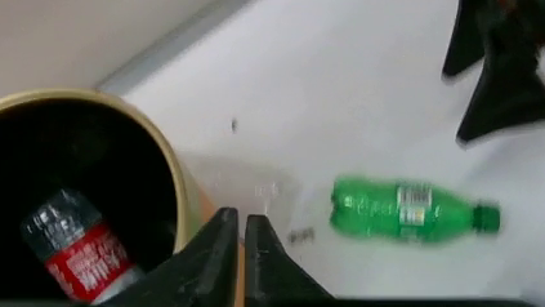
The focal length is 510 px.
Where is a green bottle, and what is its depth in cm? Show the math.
Position in the image: (402, 210)
Endpoints: (332, 205), (498, 217)
Apparent size = √((498 − 332)² + (217 − 205)²) = 166 px
True size ≈ 16.0 cm
Depth = focal length × true size ÷ apparent size = 510 × 16.0 ÷ 166 = 49.2 cm
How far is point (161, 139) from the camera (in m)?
0.322
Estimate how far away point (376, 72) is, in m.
0.635
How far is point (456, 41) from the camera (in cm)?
45.1
